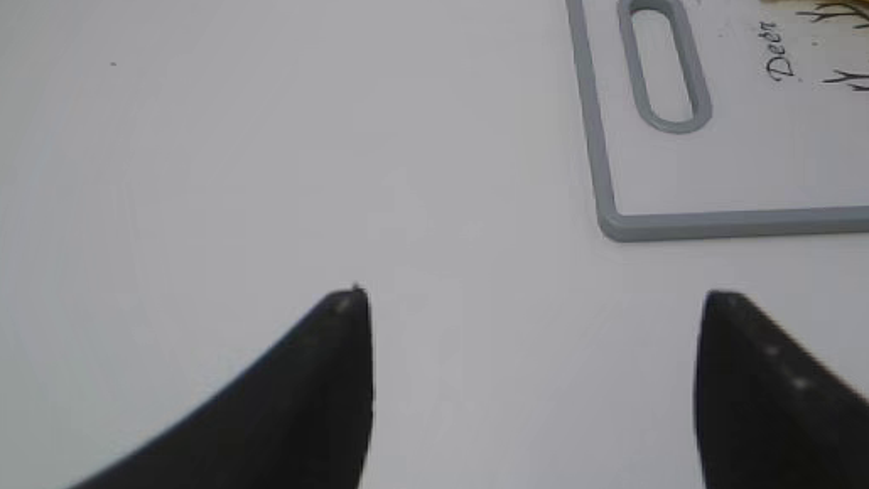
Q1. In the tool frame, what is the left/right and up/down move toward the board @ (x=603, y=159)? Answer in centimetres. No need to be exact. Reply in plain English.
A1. Aligning the claw with the board @ (x=603, y=159) in the end effector's frame takes 4 cm to the right and 9 cm down.

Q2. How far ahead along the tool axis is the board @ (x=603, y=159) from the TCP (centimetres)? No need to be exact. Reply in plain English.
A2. The approach depth from the fingertips to the board @ (x=603, y=159) is about 29 cm.

